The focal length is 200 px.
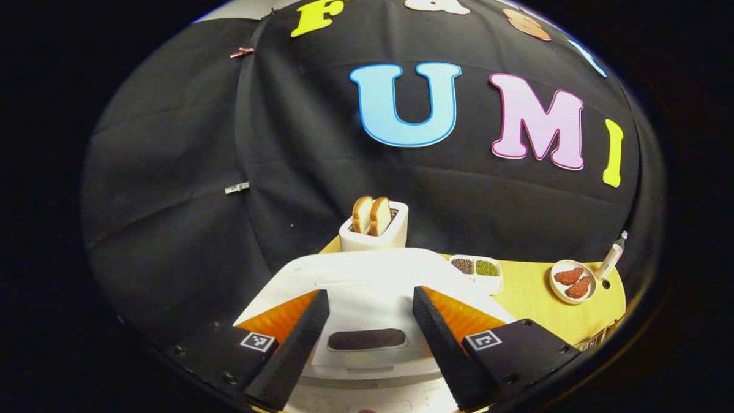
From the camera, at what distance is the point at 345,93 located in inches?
19.54

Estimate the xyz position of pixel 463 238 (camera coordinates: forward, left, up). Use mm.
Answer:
(566, -308, -116)

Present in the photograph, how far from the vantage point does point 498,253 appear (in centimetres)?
53.8

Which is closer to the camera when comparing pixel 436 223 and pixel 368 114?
pixel 368 114

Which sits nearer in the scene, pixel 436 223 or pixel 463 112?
pixel 463 112

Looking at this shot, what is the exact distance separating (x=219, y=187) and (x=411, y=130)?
2.290 feet

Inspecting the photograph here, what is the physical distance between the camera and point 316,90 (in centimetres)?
51.3

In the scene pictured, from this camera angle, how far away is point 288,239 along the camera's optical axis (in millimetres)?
808

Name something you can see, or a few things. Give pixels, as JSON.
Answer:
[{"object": "dark oval panel", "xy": [366, 339]}]

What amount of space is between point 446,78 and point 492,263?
0.607 metres

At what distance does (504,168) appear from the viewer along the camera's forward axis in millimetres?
444

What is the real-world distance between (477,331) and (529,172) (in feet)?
1.839

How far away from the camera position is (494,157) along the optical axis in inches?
17.38

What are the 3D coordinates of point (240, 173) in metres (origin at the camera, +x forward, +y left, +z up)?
(0.656, 0.504, 0.153)

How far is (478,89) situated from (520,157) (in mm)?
245

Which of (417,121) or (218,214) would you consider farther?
(218,214)

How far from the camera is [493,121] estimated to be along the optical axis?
400 mm

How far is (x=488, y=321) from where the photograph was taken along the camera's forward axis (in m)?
0.078
